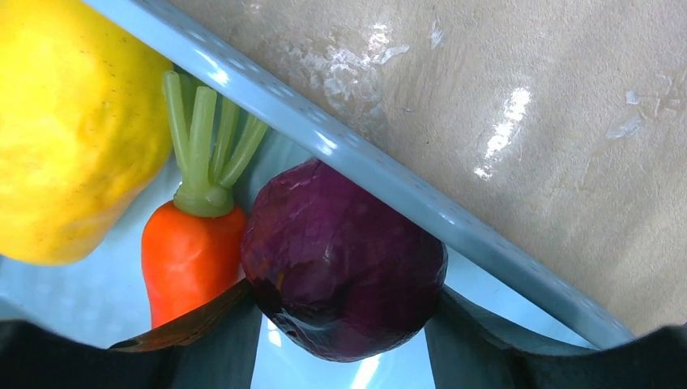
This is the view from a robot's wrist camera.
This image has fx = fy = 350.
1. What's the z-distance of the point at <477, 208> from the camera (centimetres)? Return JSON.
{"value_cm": 15.6}
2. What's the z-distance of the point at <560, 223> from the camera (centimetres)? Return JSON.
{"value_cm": 15.4}
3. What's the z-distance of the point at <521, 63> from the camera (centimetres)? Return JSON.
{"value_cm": 13.6}
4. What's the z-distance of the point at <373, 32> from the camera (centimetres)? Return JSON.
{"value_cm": 13.8}
